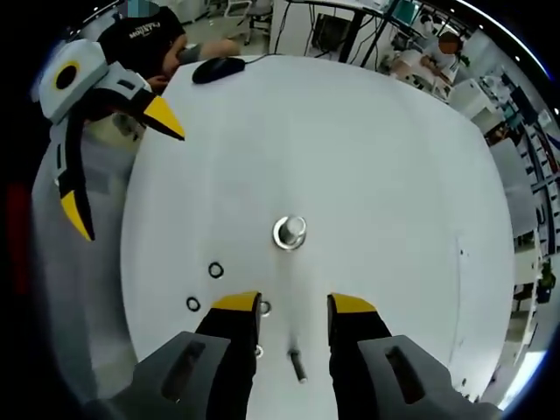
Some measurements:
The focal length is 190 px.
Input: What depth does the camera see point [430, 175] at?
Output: 27.4 cm.
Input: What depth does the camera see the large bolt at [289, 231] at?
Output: 15.4 cm.
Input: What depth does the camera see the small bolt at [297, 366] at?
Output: 14.9 cm.
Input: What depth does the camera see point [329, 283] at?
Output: 20.7 cm.
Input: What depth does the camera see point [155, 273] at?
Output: 18.6 cm.
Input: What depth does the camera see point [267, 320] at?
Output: 18.9 cm.
